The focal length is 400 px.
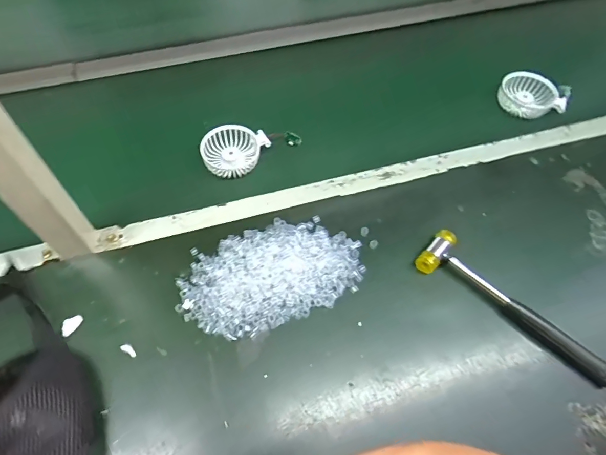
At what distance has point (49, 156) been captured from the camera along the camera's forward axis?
761 mm

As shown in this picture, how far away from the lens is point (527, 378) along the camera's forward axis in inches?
18.52

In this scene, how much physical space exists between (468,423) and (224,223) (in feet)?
1.279

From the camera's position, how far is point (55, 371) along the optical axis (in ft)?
1.291

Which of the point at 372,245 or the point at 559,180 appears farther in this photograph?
the point at 559,180

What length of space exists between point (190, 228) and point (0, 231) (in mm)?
304

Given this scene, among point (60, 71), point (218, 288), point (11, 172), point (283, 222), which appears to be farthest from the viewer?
point (60, 71)

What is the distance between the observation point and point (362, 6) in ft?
3.318

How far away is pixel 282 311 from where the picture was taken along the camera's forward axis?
0.476 meters

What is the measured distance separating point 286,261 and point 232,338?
0.114 metres

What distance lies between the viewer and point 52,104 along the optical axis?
28.47 inches

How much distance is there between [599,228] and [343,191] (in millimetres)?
353

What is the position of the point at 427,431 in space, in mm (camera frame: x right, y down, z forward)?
(150, 249, 500)

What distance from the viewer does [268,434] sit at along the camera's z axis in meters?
0.431

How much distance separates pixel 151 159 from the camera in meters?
0.914

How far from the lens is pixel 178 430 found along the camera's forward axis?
0.413 meters

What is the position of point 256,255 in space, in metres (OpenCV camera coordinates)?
(-0.061, 0.035, 0.500)

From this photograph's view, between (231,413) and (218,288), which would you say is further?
(218,288)

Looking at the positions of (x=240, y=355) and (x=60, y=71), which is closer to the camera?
(x=240, y=355)

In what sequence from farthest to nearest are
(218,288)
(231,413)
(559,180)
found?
1. (559,180)
2. (218,288)
3. (231,413)

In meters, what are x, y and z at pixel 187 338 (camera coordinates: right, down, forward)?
(-0.136, 0.130, 0.455)

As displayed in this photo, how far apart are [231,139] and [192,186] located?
1.350ft

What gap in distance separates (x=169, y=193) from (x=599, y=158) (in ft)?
2.981
